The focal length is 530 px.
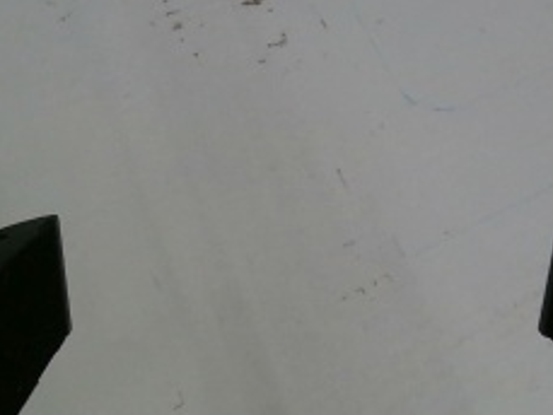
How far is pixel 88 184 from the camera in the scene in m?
0.292

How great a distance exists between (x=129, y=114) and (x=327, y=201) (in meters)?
0.128

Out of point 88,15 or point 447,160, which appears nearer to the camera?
point 88,15

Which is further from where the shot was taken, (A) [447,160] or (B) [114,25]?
(A) [447,160]

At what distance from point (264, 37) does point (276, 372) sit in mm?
206

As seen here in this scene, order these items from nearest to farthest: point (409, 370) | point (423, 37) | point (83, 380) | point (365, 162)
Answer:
point (83, 380) → point (409, 370) → point (365, 162) → point (423, 37)

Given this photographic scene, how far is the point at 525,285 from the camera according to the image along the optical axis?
0.329 metres

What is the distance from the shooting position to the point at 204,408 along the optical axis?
0.907 ft

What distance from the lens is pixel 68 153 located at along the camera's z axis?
294 mm

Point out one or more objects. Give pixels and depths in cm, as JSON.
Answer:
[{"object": "bare sheet", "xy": [252, 218], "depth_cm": 30.6}]

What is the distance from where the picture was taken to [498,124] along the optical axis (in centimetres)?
35.4

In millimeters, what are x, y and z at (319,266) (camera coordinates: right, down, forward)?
(25, 34, 307)

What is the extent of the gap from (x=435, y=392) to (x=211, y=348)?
131 millimetres

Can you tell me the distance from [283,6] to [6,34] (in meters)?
0.173

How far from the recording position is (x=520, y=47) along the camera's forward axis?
373 millimetres

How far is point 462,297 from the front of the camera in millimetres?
319

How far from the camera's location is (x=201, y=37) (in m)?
0.327

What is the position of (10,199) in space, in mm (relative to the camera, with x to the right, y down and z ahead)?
(-147, -5, 282)
